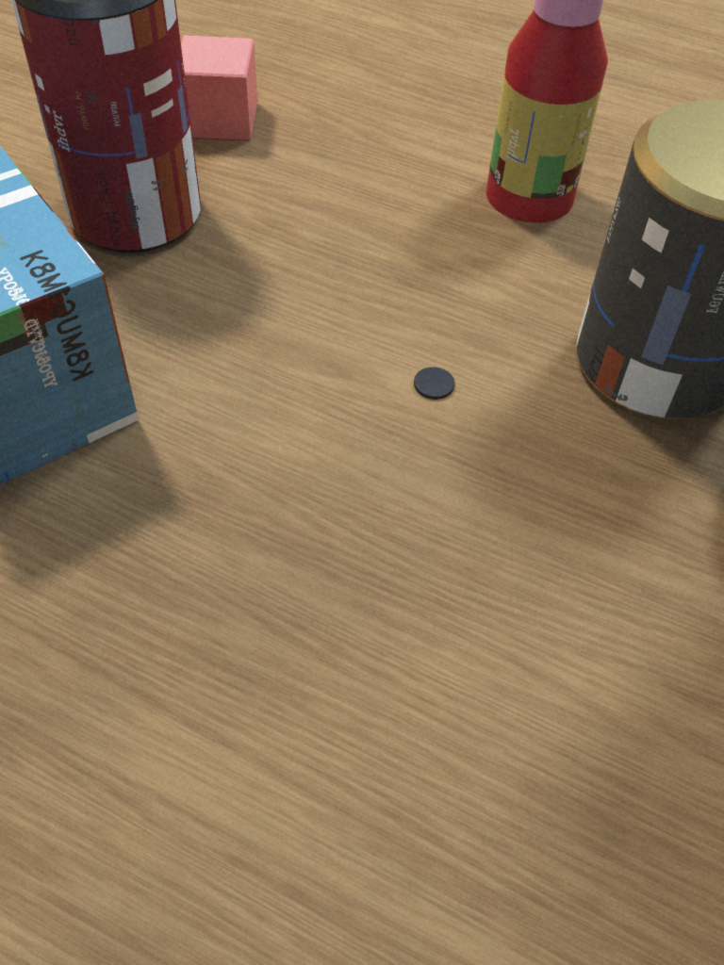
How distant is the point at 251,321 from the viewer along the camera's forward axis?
1.455 ft

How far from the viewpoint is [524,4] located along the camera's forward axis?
0.633 m

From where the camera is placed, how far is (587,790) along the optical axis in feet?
1.032

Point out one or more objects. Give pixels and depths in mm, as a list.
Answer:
- coin (434,383): 420 mm

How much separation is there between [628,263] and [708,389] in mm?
67

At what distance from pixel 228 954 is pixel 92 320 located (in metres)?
0.219

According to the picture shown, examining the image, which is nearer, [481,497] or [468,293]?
[481,497]

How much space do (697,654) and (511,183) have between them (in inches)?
10.05

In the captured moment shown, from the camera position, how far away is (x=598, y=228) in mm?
492

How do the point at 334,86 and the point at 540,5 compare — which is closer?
the point at 540,5

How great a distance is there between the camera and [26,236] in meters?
0.352

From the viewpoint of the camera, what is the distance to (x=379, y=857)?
300 millimetres

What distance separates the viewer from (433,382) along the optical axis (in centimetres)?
42.1

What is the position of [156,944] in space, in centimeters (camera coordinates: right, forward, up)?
(-6.0, 28.3, -13.6)

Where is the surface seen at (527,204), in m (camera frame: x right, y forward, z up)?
(0.084, 0.486, 0.140)

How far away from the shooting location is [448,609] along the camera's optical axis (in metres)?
0.354

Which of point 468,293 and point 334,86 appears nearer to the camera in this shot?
point 468,293

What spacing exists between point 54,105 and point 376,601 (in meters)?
0.253
